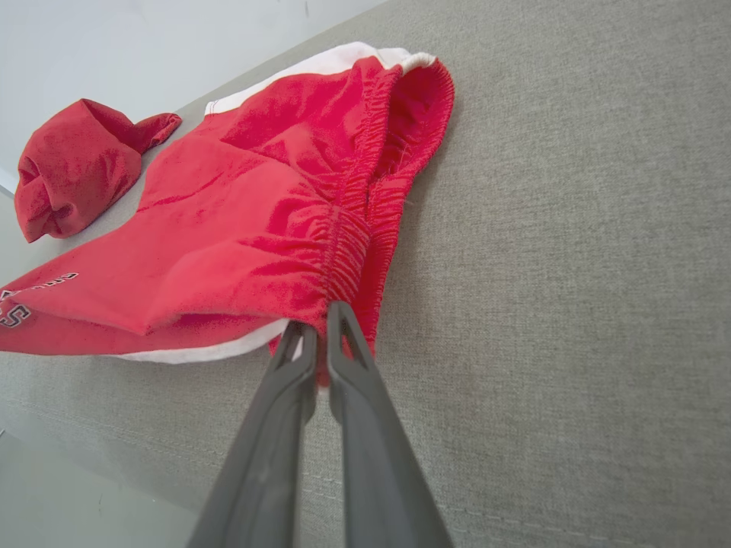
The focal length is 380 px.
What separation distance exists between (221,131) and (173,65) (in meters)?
0.538

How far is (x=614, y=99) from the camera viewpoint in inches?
6.64

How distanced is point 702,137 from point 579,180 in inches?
1.69

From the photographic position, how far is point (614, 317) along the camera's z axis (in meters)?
0.128

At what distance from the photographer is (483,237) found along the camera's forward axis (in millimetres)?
162

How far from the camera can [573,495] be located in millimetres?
111

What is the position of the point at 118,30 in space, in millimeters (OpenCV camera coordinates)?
(-428, -426, 595)

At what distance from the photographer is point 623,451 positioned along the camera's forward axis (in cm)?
11.1

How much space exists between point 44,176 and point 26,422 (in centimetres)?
23.3

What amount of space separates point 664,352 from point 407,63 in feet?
0.558

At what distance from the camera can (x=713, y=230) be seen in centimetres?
12.6

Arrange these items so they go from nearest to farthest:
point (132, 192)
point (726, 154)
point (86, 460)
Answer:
1. point (726, 154)
2. point (86, 460)
3. point (132, 192)

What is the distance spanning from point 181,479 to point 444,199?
19.4 centimetres

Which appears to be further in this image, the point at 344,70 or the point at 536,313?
the point at 344,70

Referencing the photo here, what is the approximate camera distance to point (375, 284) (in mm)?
163

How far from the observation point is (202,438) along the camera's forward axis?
0.183 meters

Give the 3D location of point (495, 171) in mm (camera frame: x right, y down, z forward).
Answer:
(60, -47, 177)

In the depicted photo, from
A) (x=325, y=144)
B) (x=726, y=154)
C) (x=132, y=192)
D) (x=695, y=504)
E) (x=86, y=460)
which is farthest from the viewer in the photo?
(x=132, y=192)

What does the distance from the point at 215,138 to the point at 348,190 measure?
130mm

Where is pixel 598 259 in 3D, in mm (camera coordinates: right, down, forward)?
(83, -5, 138)

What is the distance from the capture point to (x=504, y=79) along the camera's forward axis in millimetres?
207

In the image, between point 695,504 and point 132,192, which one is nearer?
point 695,504

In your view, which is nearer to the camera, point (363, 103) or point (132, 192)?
point (363, 103)
